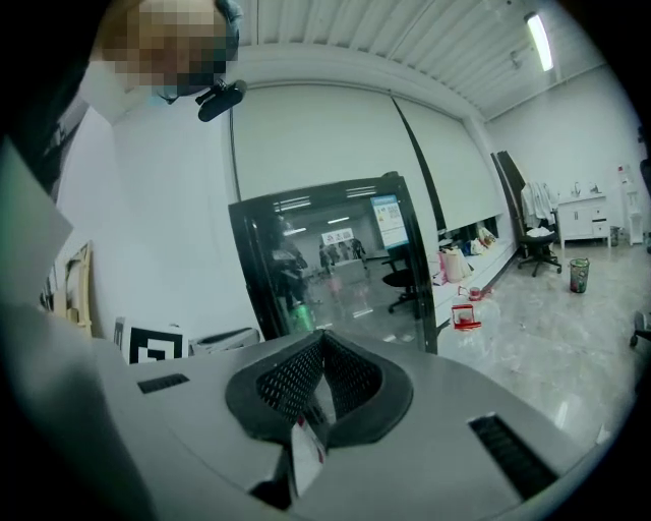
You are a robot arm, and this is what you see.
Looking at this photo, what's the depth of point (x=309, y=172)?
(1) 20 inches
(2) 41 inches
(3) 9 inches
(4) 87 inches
(2)
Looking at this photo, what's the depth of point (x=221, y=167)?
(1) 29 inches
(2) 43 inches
(1)
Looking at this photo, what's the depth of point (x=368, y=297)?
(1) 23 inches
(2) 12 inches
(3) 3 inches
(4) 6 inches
(2)
